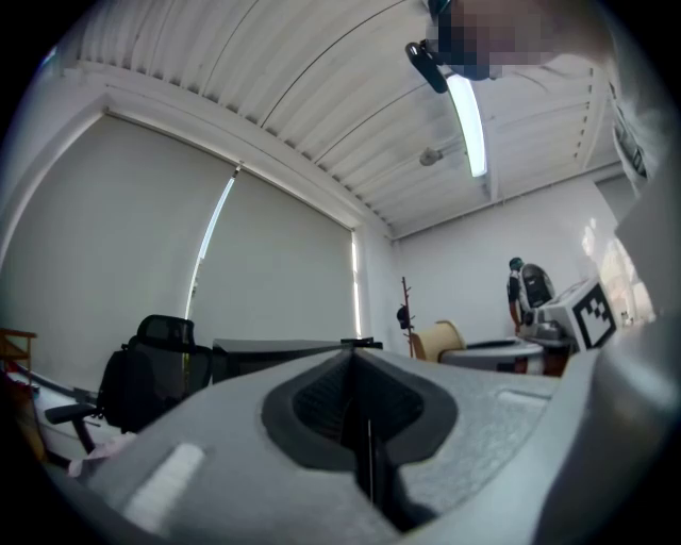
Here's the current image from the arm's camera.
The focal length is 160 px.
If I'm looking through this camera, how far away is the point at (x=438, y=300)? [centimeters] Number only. 225.4
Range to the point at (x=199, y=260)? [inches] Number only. 36.4
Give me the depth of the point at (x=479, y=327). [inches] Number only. 70.3
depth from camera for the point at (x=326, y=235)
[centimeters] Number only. 198.5
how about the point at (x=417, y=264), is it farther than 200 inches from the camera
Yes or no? No
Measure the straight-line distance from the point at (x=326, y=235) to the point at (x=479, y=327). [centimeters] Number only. 246.3
